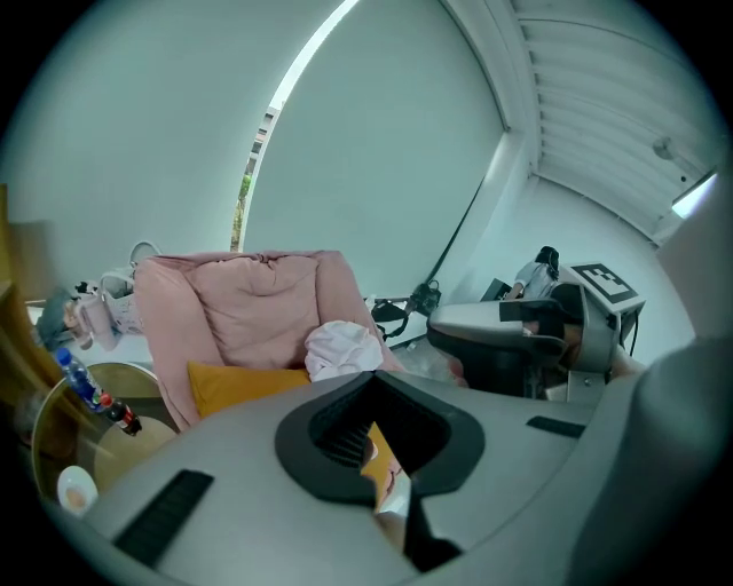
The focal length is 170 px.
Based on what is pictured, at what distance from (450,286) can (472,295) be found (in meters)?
0.861

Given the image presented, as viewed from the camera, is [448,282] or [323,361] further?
[448,282]

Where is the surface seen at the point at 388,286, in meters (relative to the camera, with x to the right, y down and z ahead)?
(0.163, -0.026, 1.389)

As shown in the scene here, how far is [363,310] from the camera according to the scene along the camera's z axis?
2.204 ft

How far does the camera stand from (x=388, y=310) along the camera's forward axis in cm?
132.3

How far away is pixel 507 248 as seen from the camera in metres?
1.929

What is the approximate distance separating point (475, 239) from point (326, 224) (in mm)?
1469

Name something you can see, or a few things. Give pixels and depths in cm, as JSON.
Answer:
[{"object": "cloth", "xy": [344, 346], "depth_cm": 48.0}]

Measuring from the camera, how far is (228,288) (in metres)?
0.324

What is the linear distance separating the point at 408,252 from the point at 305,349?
1029 mm

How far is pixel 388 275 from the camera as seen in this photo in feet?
4.243

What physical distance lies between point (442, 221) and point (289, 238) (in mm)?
1216

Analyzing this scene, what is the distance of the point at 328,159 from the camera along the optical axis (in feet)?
1.884

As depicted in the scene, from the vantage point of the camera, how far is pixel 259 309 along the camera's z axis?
0.397 meters

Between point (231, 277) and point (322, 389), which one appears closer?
point (322, 389)

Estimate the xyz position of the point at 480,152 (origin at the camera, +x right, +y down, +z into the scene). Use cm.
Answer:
(94.2, -116.1, 107.5)

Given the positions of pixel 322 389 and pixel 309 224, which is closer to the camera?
pixel 322 389

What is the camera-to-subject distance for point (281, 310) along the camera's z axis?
461mm
